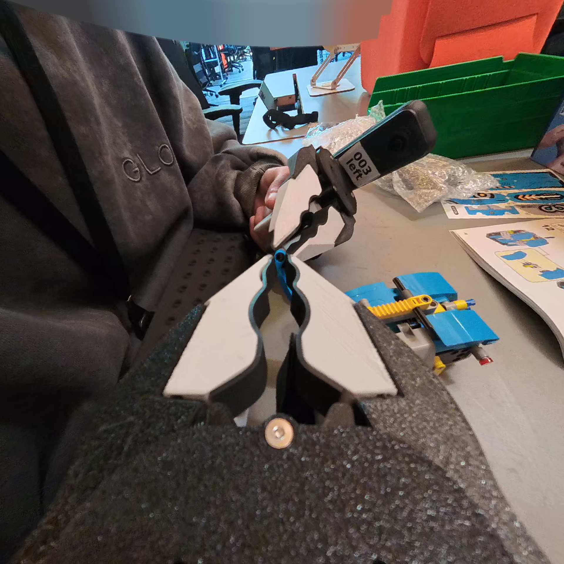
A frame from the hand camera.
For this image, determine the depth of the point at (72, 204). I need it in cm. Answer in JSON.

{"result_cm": 17.4}

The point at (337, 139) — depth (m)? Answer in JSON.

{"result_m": 0.454}

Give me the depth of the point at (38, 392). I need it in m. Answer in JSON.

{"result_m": 0.137}

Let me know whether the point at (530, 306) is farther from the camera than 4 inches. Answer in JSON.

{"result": true}

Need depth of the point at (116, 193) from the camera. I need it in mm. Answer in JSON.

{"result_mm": 205}

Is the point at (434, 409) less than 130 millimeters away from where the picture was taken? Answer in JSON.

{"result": true}

